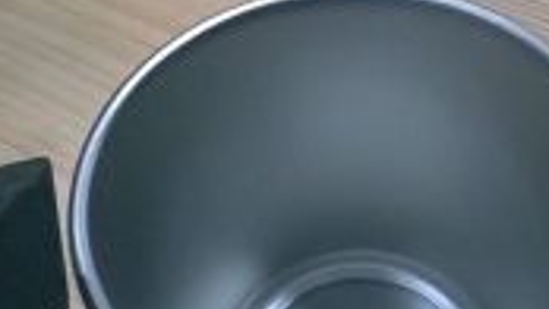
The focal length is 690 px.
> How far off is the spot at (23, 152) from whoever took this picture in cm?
25.4 cm
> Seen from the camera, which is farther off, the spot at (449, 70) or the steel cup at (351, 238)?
The steel cup at (351, 238)
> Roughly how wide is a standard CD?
About 12 centimetres
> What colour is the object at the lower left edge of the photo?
It is black or very dark.
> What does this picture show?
It is a close-up of a round, grey, shiny-rimmed container on a light wood-grain surface, with part of a dark object at the left edge.
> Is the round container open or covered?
The round container is open.
